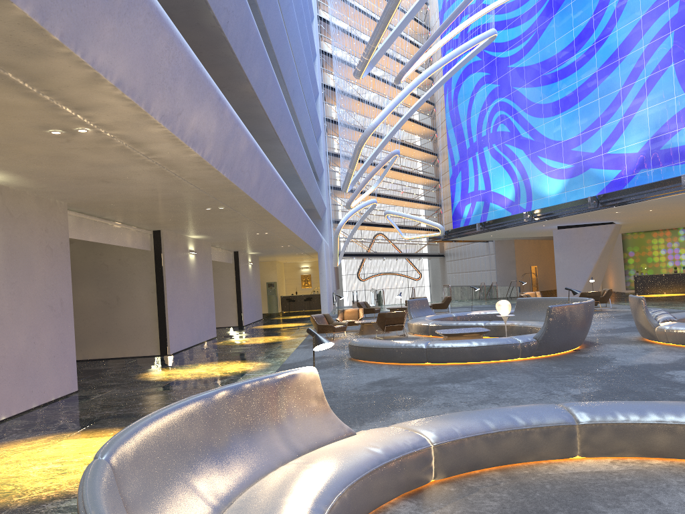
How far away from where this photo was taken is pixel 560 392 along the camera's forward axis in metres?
8.00

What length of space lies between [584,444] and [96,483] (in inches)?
164

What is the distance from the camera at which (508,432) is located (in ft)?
16.3

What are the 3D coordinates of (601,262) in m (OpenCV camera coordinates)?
(14.16, -0.83, 32.47)

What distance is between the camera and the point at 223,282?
27.1 meters

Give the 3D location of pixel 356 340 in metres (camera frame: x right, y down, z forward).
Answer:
(0.29, 1.36, 12.70)

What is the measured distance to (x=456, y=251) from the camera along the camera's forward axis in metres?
56.3

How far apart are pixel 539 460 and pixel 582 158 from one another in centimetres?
2640

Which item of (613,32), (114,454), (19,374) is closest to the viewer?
(114,454)

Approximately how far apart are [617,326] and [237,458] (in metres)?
14.9

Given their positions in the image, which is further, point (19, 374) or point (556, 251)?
point (556, 251)

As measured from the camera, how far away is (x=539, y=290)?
4880cm

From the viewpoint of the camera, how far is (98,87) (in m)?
5.05

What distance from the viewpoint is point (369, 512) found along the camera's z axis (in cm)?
411

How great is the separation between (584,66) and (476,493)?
2808 centimetres

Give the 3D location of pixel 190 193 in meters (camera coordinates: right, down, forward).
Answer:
(-2.74, -1.51, 10.67)

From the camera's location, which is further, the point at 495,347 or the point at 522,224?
the point at 522,224

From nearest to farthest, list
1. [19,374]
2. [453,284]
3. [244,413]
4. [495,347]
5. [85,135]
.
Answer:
[244,413] < [85,135] < [19,374] < [495,347] < [453,284]

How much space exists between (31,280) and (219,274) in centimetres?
1761

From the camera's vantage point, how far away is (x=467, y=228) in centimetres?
3658

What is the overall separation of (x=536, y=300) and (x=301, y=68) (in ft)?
54.9

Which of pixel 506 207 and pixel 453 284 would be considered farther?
pixel 453 284

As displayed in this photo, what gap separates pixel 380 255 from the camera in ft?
165
